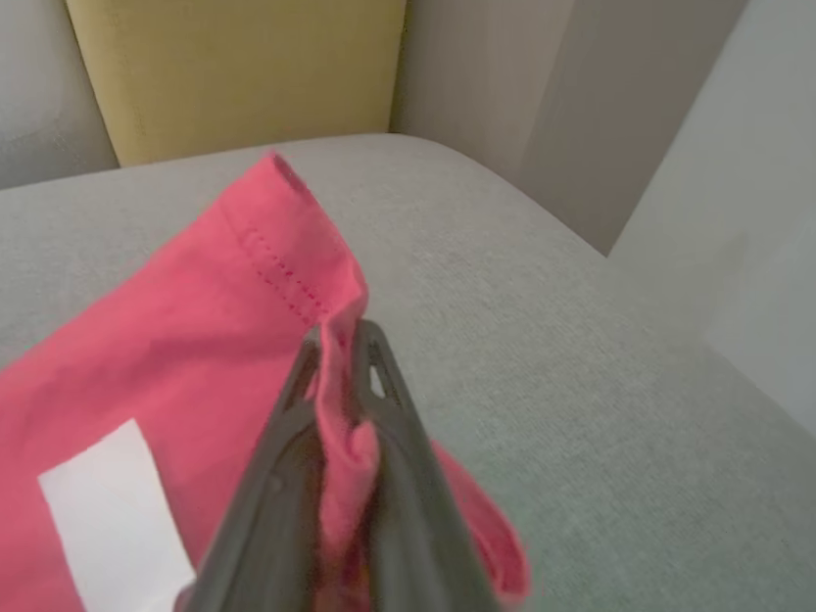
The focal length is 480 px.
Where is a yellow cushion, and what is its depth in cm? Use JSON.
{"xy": [235, 1], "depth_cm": 40.6}
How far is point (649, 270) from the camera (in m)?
0.668
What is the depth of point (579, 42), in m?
0.388
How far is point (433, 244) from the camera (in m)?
0.300
